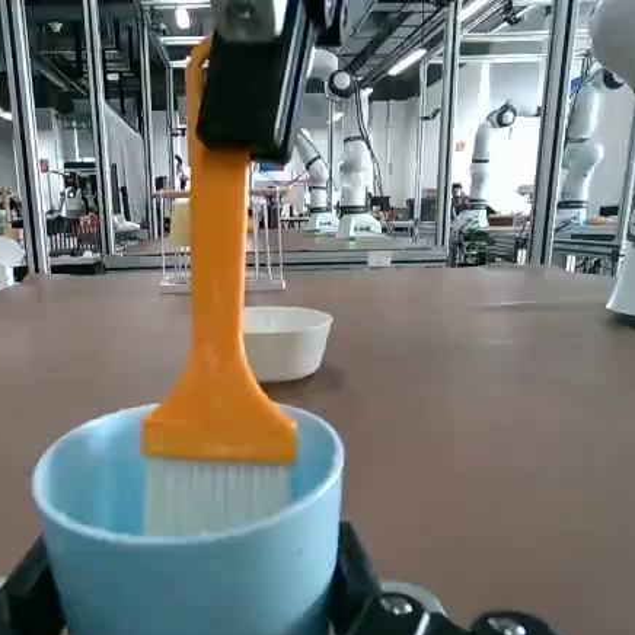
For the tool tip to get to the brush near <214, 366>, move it 4 mm to the right, 52 mm up and 20 mm back.
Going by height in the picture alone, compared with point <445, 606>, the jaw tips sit higher.
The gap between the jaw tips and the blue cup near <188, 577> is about 56 mm.
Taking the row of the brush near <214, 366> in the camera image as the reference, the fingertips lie below it.
